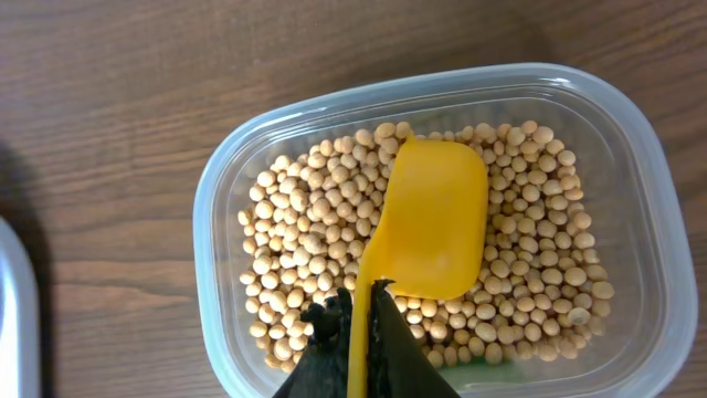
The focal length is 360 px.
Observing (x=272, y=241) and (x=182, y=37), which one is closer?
(x=272, y=241)

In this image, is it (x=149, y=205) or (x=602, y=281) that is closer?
(x=602, y=281)

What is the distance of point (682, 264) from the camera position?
0.109 m

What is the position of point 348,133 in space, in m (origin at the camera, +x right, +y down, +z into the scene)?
(-0.001, -0.026, 0.144)

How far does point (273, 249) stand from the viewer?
0.147 m

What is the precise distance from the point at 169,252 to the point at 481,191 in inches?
7.04

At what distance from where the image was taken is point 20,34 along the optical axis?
0.243 metres

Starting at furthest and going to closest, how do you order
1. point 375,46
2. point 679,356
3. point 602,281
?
point 375,46
point 602,281
point 679,356

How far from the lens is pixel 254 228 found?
5.85 inches

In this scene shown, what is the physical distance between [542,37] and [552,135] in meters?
0.088

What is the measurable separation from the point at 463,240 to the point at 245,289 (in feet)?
0.280

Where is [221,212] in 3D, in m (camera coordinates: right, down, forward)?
(-0.049, 0.006, 0.138)

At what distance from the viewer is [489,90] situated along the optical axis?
127 mm

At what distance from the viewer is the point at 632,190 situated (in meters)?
0.116

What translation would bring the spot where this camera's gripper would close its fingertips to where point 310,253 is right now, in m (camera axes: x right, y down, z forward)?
(-0.015, -0.012, 0.049)

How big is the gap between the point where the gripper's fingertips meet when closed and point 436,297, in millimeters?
49

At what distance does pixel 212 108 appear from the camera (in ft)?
0.711

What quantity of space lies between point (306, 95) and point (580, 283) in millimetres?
162

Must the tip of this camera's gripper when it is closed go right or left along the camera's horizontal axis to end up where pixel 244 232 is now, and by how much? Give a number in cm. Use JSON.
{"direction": "left", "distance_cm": 4.3}

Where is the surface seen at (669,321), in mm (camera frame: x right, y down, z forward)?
(97, 38, 108)

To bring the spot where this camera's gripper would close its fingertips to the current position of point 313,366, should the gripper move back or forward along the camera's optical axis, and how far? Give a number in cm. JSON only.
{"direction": "back", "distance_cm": 2.9}

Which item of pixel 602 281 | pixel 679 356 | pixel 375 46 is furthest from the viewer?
pixel 375 46

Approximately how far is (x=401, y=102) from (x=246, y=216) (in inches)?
2.97

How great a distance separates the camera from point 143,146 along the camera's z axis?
221mm

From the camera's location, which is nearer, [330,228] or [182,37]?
[330,228]

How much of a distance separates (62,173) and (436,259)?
0.792ft

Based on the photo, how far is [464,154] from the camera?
0.426ft
